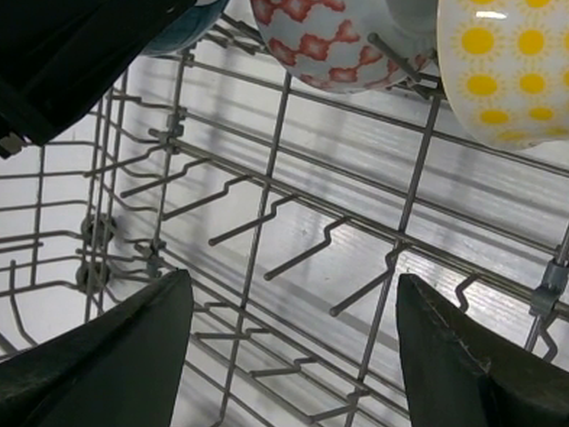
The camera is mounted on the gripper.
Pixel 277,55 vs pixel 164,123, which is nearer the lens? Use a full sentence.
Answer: Depth-wise, of pixel 277,55 and pixel 164,123, the nearer is pixel 277,55.
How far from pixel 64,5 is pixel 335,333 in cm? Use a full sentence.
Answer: The distance from pixel 335,333 to pixel 64,5 is 28.2 centimeters.
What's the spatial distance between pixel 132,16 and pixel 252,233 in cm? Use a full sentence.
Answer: Going straight from pixel 132,16 to pixel 252,233 covers 25.0 centimeters.
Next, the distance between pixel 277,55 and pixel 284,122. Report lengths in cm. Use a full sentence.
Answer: Pixel 277,55 and pixel 284,122 sit about 14.3 centimeters from each other.
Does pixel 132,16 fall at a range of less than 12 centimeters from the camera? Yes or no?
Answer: no
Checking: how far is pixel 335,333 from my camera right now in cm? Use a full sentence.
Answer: From the look of it, pixel 335,333 is 40.7 centimeters from the camera.
